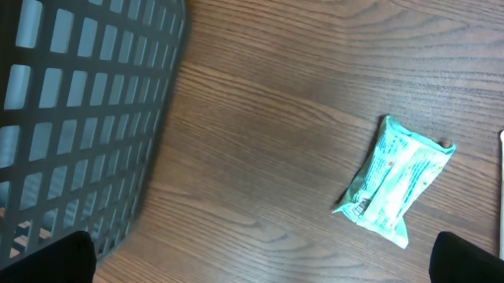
Say how far the tool tip is from the grey plastic lattice basket @ [79, 45].
=> around 19.1 centimeters
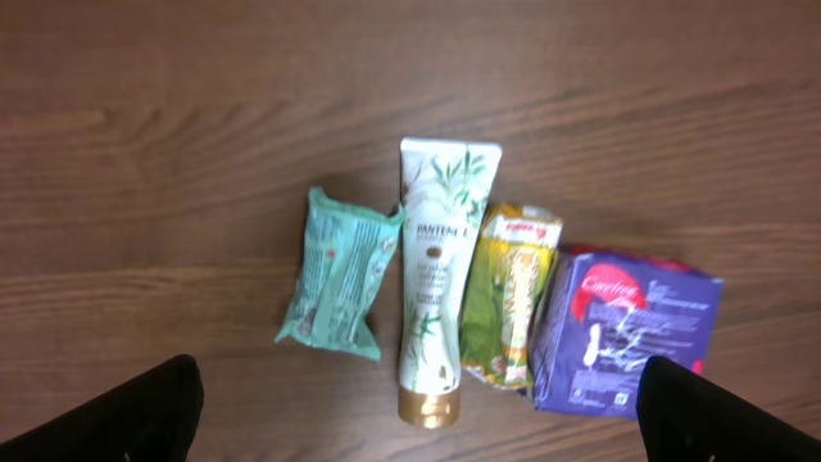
Say how far the tool tip is from the green packet @ [352, 235].
=> around 21.4 centimeters
